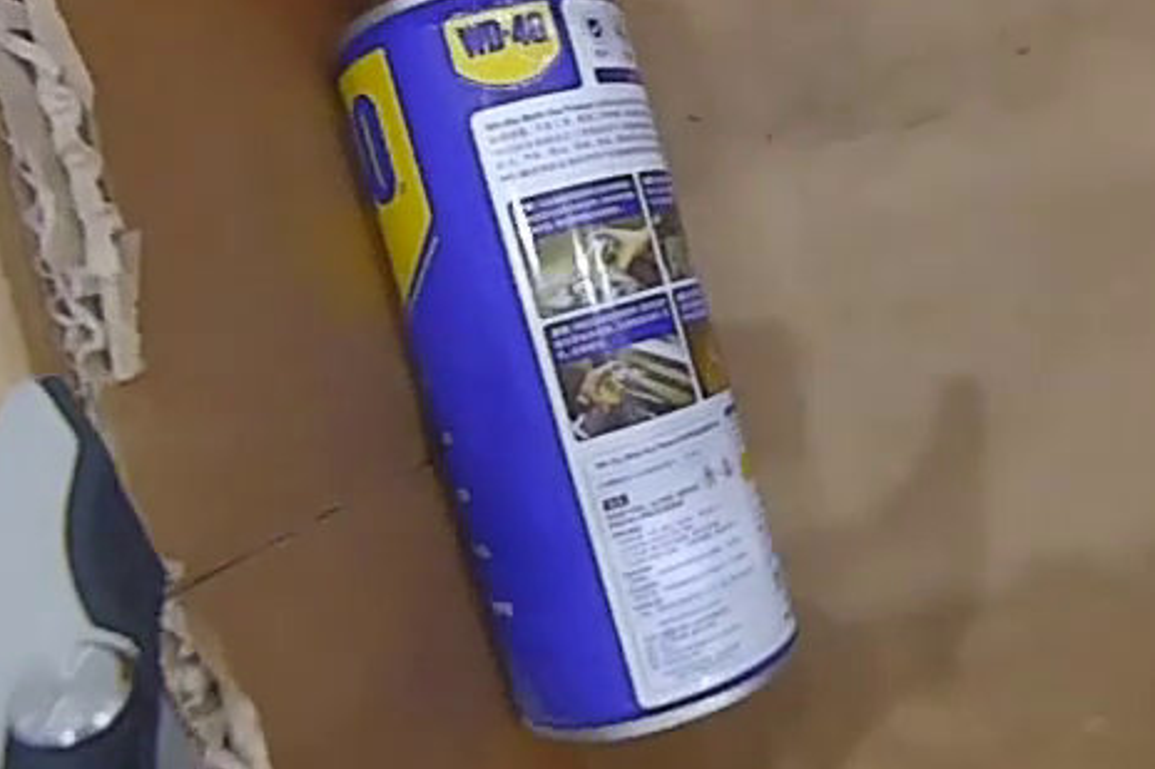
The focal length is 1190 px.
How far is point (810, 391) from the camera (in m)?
0.294
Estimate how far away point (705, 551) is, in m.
0.241
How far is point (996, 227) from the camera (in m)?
0.286
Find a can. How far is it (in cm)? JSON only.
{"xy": [573, 354], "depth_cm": 23.5}
